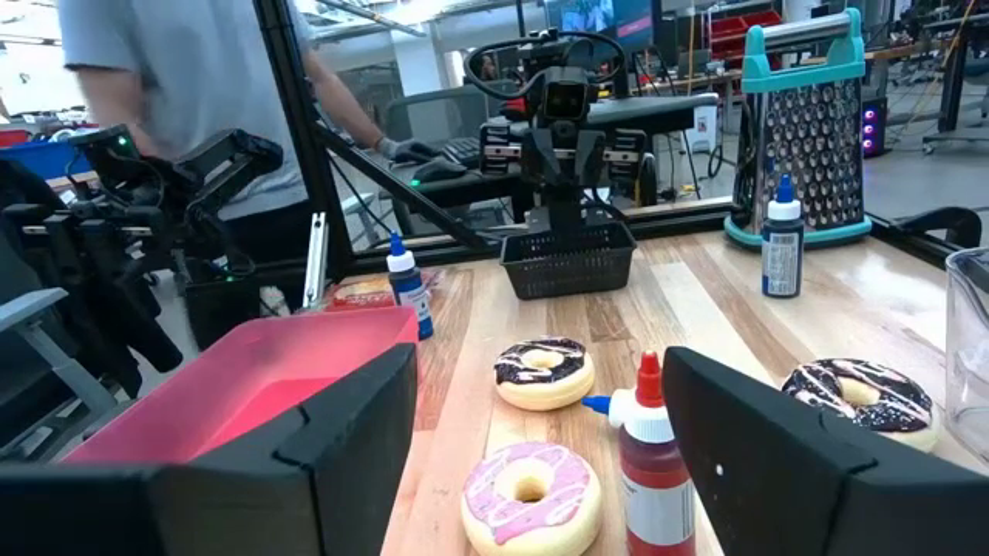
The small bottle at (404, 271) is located 43 cm from the end effector's fingertips.
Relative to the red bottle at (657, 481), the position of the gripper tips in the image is higher.
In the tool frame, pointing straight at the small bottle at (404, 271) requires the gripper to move down.
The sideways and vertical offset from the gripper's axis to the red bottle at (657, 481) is 6 cm right and 10 cm down.
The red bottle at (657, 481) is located 14 cm from the end effector's fingertips.
